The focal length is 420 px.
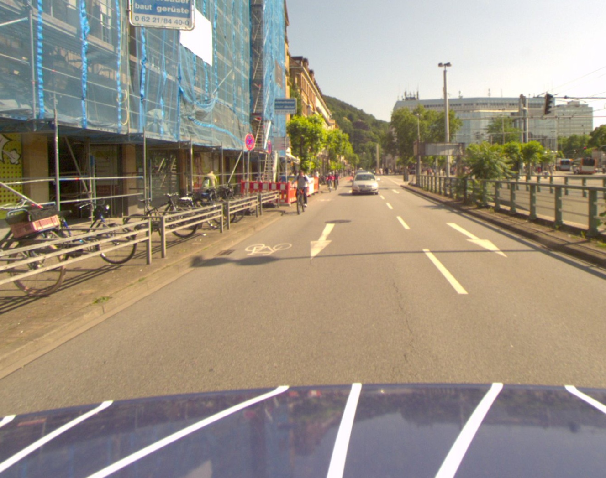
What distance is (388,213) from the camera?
16.7 m

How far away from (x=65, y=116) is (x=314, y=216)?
9001 mm

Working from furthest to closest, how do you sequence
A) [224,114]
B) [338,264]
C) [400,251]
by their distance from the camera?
1. [224,114]
2. [400,251]
3. [338,264]

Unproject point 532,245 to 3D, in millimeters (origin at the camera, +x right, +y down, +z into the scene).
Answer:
(5342, 173, 9133)

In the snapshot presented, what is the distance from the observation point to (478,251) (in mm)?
8729

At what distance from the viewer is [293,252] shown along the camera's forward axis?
923 cm

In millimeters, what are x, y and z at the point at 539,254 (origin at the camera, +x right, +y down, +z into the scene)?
(5041, 368, 8368)

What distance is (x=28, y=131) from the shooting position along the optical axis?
830 cm

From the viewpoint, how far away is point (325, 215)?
54.1ft

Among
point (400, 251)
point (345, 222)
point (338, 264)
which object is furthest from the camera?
point (345, 222)

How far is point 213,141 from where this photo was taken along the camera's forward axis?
1712 centimetres

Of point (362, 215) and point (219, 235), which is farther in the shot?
point (362, 215)

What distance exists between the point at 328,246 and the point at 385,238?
70.0 inches

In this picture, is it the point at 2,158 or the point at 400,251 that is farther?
the point at 2,158

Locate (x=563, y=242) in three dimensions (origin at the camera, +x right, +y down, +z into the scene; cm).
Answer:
(592, 12, 883)

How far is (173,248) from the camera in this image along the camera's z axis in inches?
384

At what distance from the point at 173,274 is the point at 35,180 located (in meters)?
6.15

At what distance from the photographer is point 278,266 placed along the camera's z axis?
8025mm

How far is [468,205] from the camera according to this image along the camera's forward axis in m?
17.4

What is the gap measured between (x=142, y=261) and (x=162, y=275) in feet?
4.56

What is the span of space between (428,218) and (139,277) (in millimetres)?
10468

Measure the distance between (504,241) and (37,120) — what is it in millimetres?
10458

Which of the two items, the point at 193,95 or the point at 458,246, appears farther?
the point at 193,95
